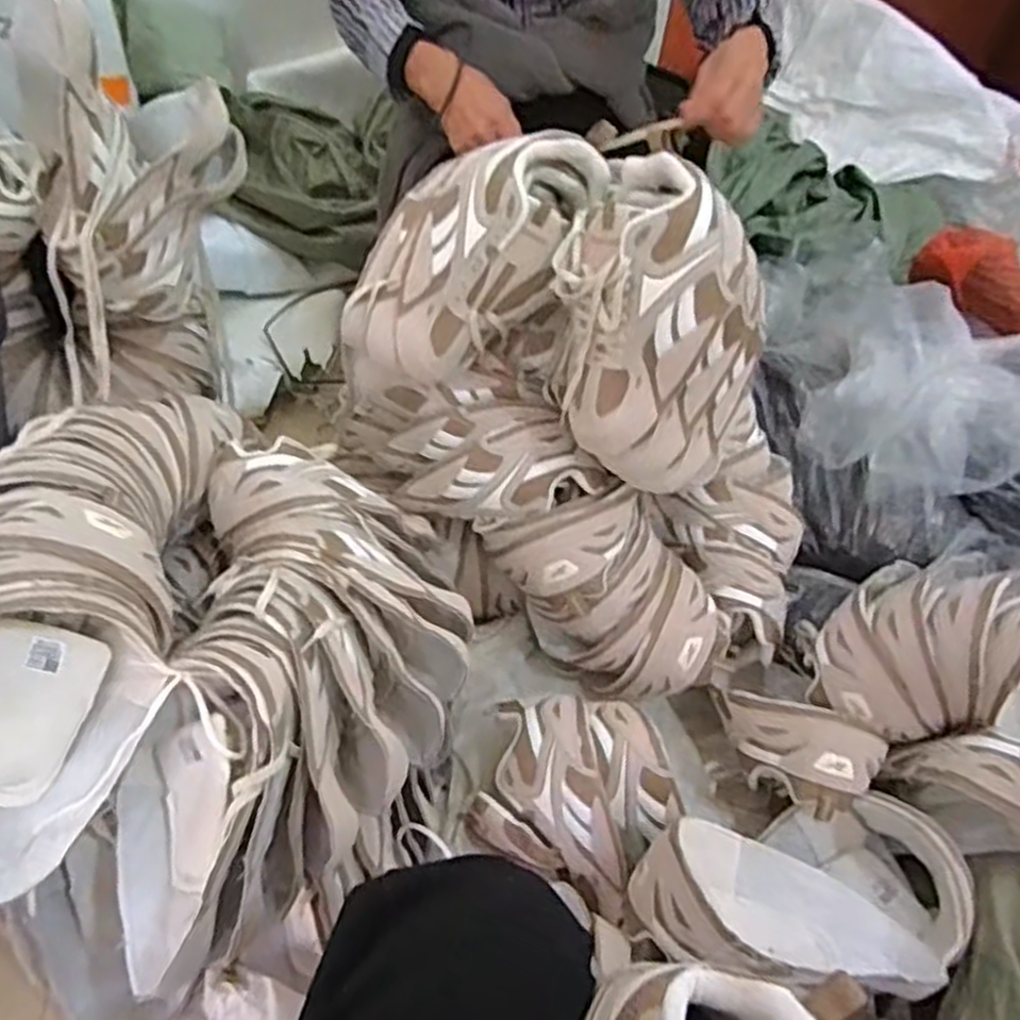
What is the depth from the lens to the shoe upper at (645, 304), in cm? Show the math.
Opposite edges: (656, 153), (663, 495)
True size across the view ≈ 31.8 cm
Size in pixels = √((663 − 656)² + (495 − 153)²) = 342 px
Focal length ≈ 800 px
Depth = focal length × true size ÷ size in pixels = 800 × 31.8 ÷ 342 = 74.4 cm
